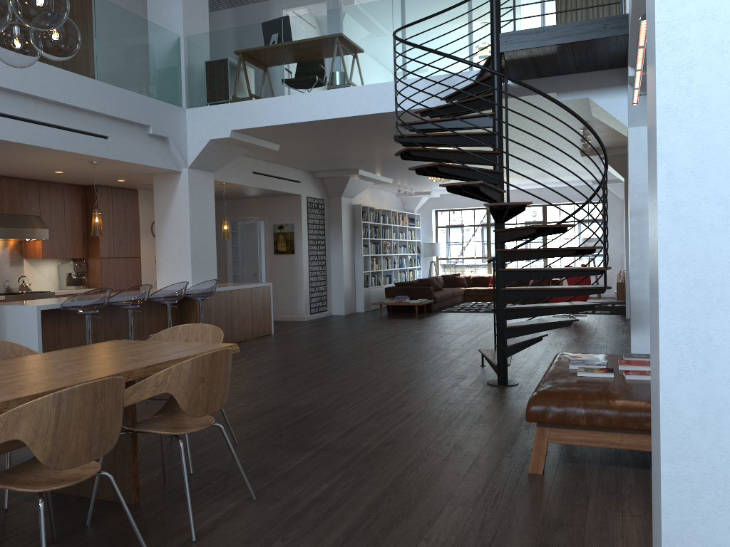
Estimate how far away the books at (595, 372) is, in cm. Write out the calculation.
Opposite edges: (576, 372), (613, 373)
Physical span ≈ 24.2 cm
Span in the image = √((613 − 576)² + (373 − 372)²) = 37 px
Focal length ≈ 630 px
Depth = focal length × physical span ÷ span in the image = 630 × 24.2 ÷ 37 = 412.1 cm
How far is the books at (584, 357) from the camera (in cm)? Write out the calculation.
Opposite edges: (568, 356), (600, 357)
Physical span ≈ 24.6 cm
Span in the image = √((600 − 568)² + (357 − 356)²) = 32 px
Depth = focal length × physical span ÷ span in the image = 630 × 24.6 ÷ 32 = 484.3 cm
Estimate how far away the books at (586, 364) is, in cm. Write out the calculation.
Opposite edges: (568, 364), (607, 363)
Physical span ≈ 27.2 cm
Span in the image = √((607 − 568)² + (364 − 363)²) = 39 px
Depth = focal length × physical span ÷ span in the image = 630 × 27.2 ÷ 39 = 439.4 cm
